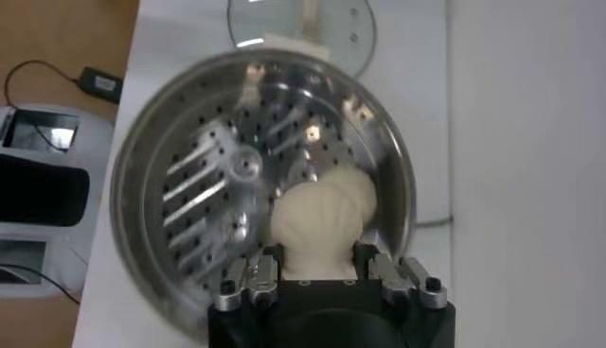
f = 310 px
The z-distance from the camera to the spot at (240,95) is 38.1 cm.
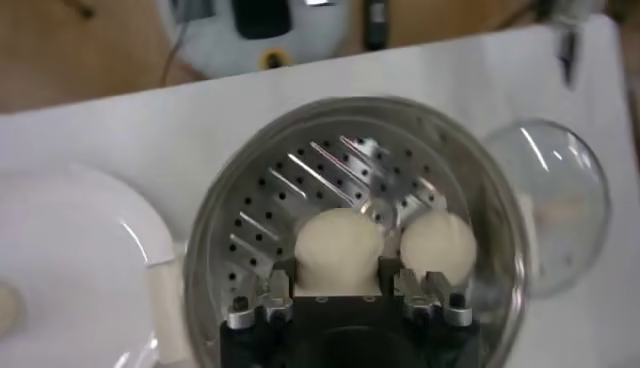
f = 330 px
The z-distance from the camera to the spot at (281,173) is 32.4 cm.
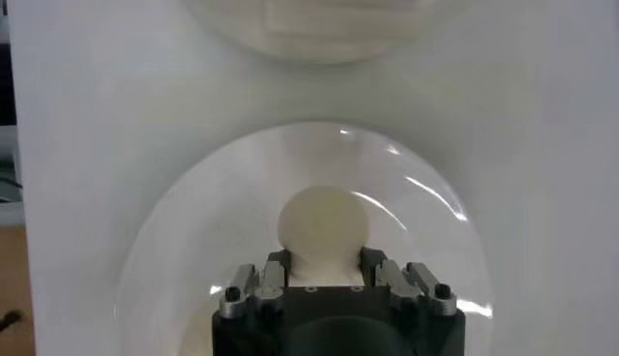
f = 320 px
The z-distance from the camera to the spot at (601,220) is 33.3 cm.
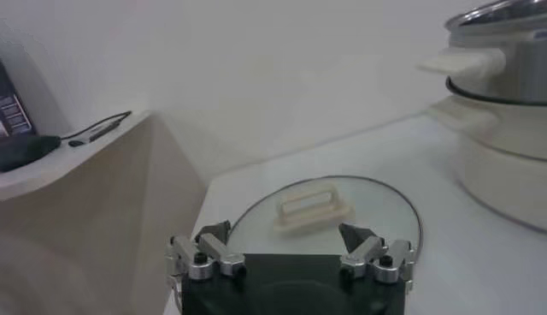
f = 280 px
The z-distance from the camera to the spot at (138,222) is 74.7 cm.
